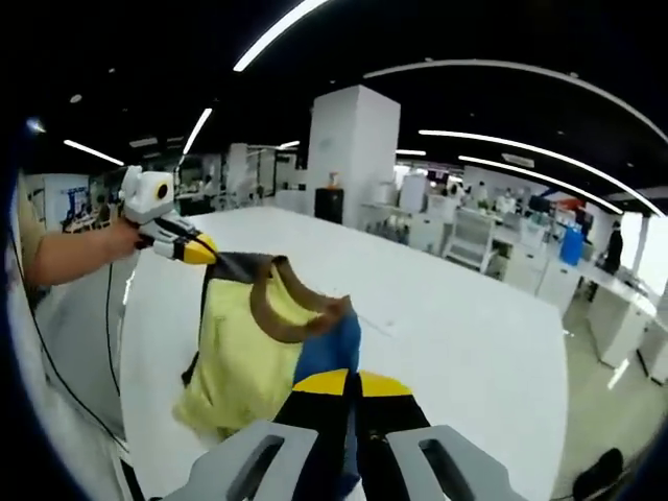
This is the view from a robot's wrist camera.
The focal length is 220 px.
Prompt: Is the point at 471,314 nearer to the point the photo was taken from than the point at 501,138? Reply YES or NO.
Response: YES

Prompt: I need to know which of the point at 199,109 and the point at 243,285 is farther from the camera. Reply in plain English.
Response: The point at 199,109 sits farther back.

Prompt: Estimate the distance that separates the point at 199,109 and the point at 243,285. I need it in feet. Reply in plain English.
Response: Somewhere around 17.7 ft.

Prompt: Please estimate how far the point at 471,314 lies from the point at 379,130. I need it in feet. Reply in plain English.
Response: Roughly 11.1 ft.

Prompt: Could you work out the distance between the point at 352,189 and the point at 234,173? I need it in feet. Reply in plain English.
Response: About 12.0 ft apart.

